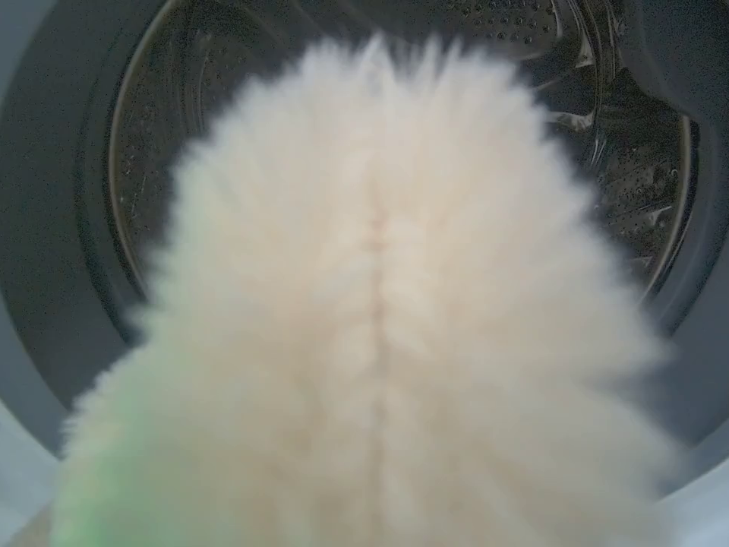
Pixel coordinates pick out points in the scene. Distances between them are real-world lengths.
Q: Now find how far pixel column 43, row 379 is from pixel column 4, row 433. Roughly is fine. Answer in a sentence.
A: From pixel column 4, row 433 to pixel column 43, row 379 it is 6 cm.
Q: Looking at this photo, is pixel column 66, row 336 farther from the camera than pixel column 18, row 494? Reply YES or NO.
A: NO.
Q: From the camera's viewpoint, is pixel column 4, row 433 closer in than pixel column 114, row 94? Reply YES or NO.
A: NO.
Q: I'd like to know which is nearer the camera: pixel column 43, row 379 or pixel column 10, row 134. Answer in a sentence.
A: Of pixel column 43, row 379 and pixel column 10, row 134, the lower depth value goes to pixel column 10, row 134.
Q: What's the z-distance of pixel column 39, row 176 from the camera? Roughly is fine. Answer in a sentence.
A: Pixel column 39, row 176 sits 12 cm from the camera.
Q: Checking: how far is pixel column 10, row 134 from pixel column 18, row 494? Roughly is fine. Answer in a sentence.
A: The real-world distance between pixel column 10, row 134 and pixel column 18, row 494 is approximately 19 cm.
